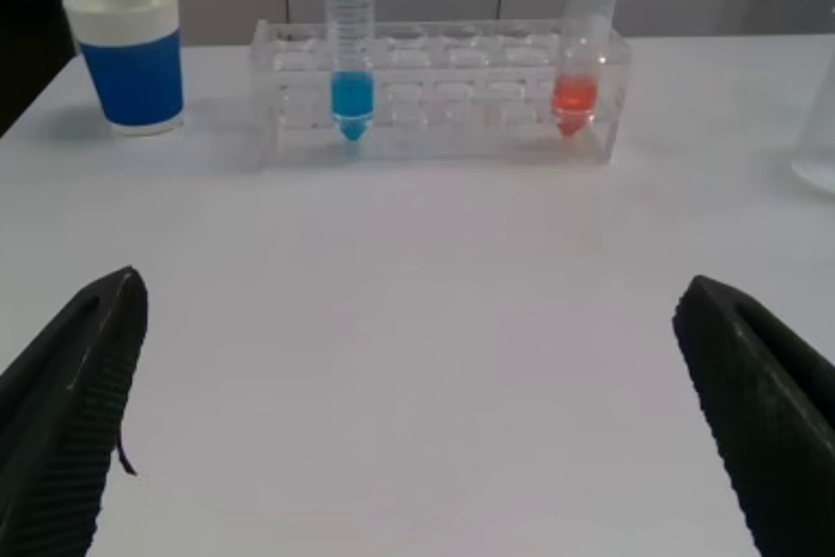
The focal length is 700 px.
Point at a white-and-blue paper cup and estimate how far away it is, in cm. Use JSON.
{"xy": [124, 11], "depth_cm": 45.2}
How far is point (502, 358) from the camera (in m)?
0.33
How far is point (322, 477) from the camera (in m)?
0.28
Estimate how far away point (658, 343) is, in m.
0.33
